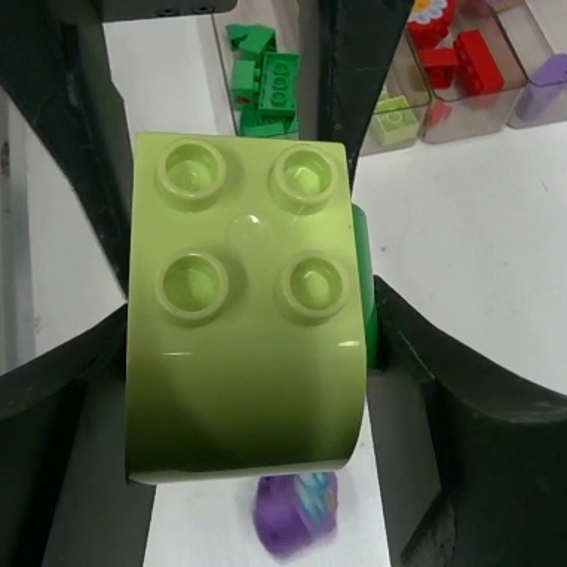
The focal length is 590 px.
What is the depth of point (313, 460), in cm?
10.0
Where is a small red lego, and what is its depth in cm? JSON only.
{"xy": [438, 61], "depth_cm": 50.6}
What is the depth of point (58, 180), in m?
0.50
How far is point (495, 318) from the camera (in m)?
0.43
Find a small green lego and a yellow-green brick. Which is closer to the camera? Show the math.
Small green lego: at (279, 66), depth: about 51.5 cm
Yellow-green brick: at (247, 355), depth: about 9.9 cm
Depths: 9.9 < 51.5
Answer: yellow-green brick
